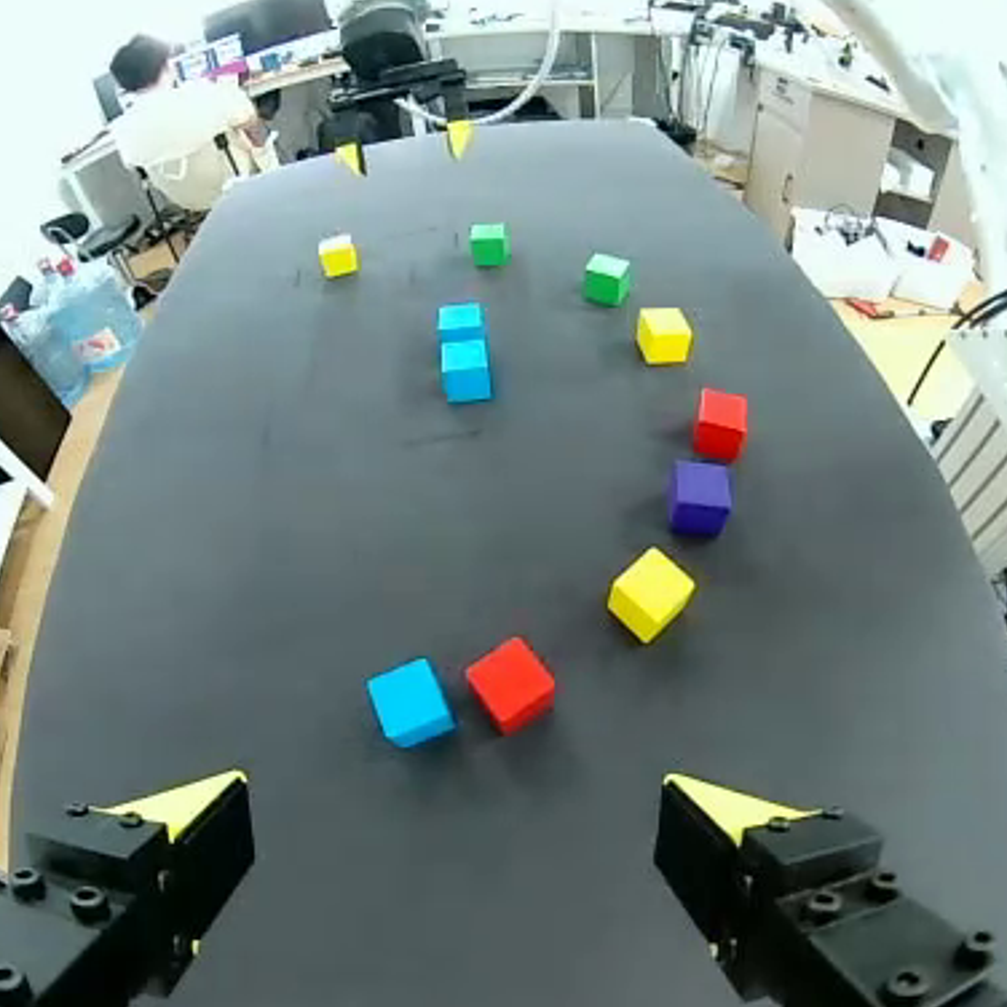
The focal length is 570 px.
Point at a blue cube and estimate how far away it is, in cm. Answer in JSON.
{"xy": [411, 705], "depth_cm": 25.3}
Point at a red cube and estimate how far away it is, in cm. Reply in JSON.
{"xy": [512, 678], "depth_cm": 25.2}
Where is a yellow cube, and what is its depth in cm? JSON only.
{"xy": [649, 593], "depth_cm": 26.1}
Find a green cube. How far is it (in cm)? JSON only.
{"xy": [606, 271], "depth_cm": 38.7}
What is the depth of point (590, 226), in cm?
47.7
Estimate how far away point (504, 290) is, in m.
0.43
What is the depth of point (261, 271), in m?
0.52
